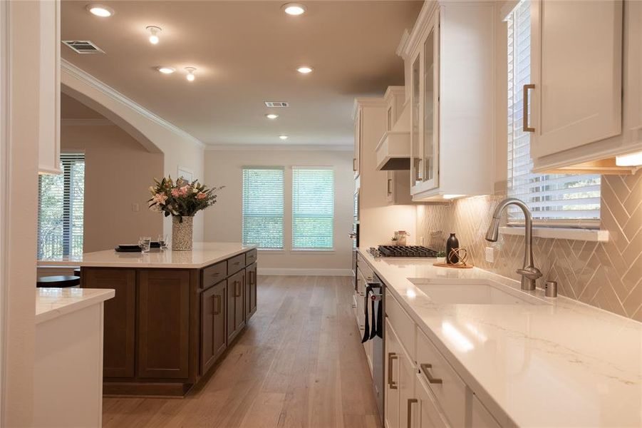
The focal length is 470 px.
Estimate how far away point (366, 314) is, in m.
2.731
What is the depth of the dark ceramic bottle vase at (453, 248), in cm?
287.3
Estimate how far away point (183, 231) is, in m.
4.082
